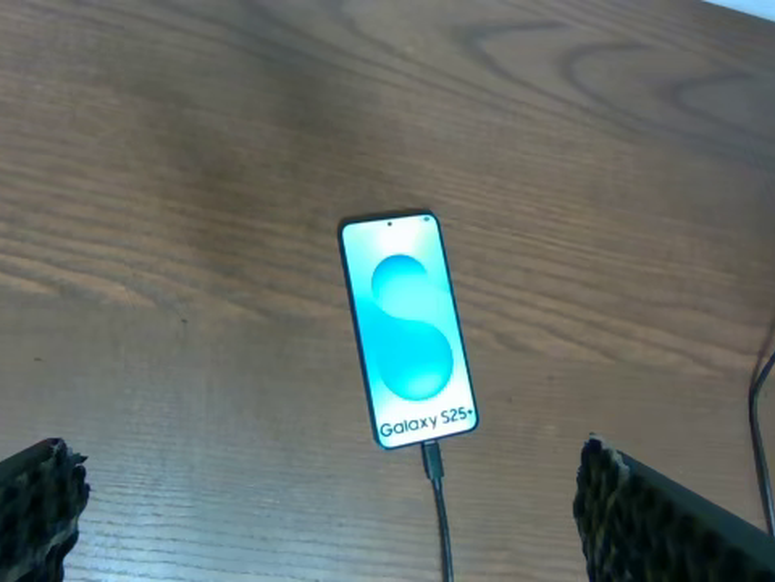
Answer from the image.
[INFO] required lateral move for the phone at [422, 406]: right
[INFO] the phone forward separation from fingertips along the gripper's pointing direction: 216 millimetres
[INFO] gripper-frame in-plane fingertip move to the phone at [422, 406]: 59 millimetres right, 155 millimetres down
